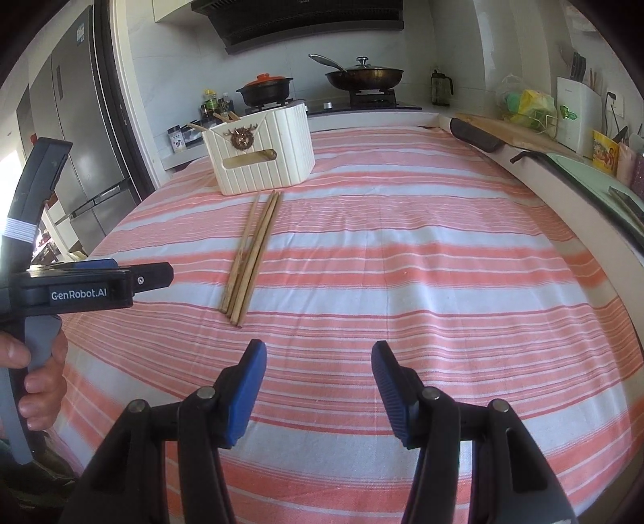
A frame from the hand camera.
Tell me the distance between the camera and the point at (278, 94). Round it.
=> 32 in
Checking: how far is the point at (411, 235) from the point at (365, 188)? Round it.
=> 5 in
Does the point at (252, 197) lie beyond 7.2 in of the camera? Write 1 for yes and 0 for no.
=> 1
